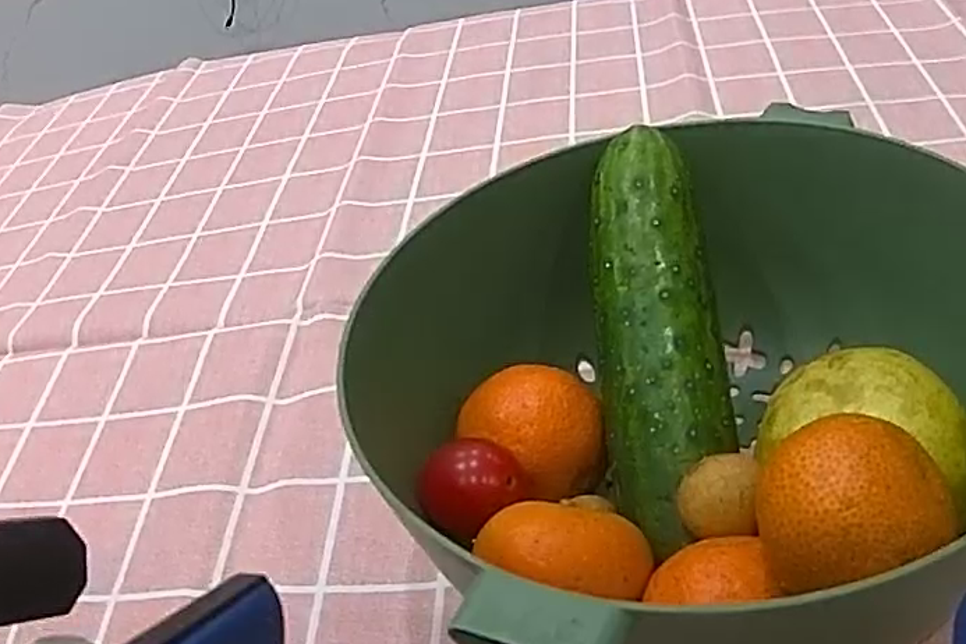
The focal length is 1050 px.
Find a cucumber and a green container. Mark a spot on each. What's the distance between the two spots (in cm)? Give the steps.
Cucumber: pixel (664, 378), depth ≈ 28.4 cm
Green container: pixel (842, 234), depth ≈ 33.6 cm
Difference in the image plane ≈ 7.5 cm
Depth difference = 33.6 − 28.4 = 5.2 cm
Distance = √(difference in the image plane² + depth difference²) = √(7.5² + 5.2²) = 9.1 cm
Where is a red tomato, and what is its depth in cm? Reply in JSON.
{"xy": [470, 480], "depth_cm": 26.8}
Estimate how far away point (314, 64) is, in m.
0.645
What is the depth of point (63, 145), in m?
0.614
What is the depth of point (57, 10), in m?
1.670
